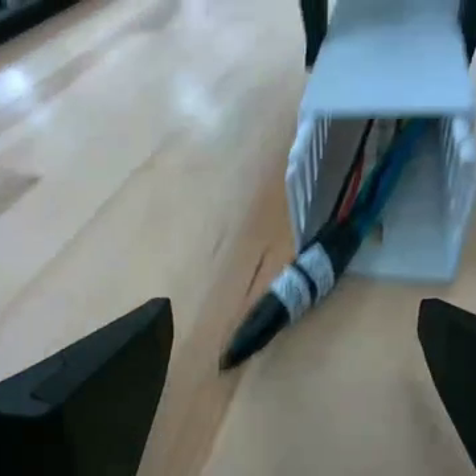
The gap between the jaw tips and the white label at (298, 283) is about 1.5 inches.
